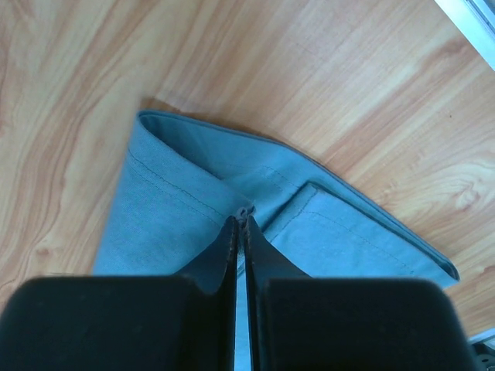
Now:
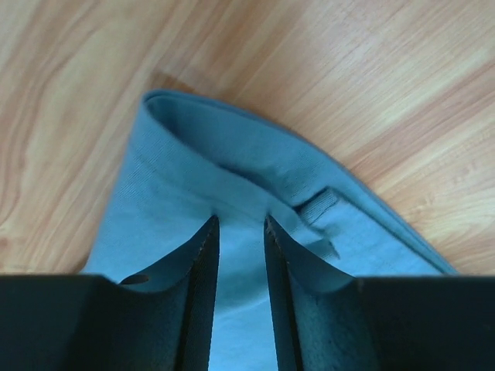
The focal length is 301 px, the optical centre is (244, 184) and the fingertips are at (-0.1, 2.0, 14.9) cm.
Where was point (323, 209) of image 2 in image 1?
[306, 200]
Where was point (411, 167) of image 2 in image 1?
[373, 158]
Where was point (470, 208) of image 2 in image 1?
[428, 188]
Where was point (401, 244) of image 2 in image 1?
[376, 223]
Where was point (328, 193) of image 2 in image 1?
[308, 186]
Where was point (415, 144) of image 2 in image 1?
[373, 140]
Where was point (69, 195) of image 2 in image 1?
[101, 206]
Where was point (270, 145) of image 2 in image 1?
[257, 152]
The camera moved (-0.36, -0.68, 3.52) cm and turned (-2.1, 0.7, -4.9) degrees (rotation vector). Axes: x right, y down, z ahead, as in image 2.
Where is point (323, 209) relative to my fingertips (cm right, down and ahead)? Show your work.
Same point in image 1: (306, 200)
Lens distortion: small
Without the rotation = (306, 200) rotated by (2.1, -0.7, 4.9) degrees = (301, 194)
Parallax in x = 301 - 323 = -22 px
Pixels from centre = 301 - 244 = 57 px
Depth = (focal length · move right - pixels from centre · move ahead) / parallax = (301 · (-0.36) - 57 · 3.52) / (-22) = (-108.36 - 200.64) / (-22) = -309 / (-22) = 14.0 cm
Right of the camera = (x - centre x) · depth / focal length = (323 - 244) · 14.0 / 301 = 3.7 cm
Down from the camera = (y - centre y) · depth / focal length = (209 - 184) · 14.0 / 301 = 1.2 cm
Offset = (right, down, depth) - fingertips = (3.7, 1.2, 14.0) - (-0.1, 2.0, 14.9) = (3.8, -0.8, -0.9) cm
Between the fingers? maybe
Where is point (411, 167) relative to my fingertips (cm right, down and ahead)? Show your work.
Same point in image 1: (373, 158)
Lens distortion: small
Without the rotation = (373, 158) rotated by (2.1, -0.7, 4.9) degrees = (371, 158)
Parallax in x = 371 - 411 = -40 px
Pixels from centre = 371 - 244 = 127 px
Depth = (focal length · move right - pixels from centre · move ahead) / parallax = (301 · (-0.36) - 127 · 3.52) / (-40) = (-108.36 - 447.04) / (-40) = -555.4 / (-40) = 13.9 cm
Right of the camera = (x - centre x) · depth / focal length = (411 - 244) · 13.9 / 301 = 7.7 cm
Down from the camera = (y - centre y) · depth / focal length = (167 - 184) · 13.9 / 301 = -0.8 cm
Offset = (right, down, depth) - fingertips = (7.7, -0.8, 13.9) - (-0.1, 2.0, 14.9) = (7.8, -2.8, -1.0) cm
Between the fingers? no
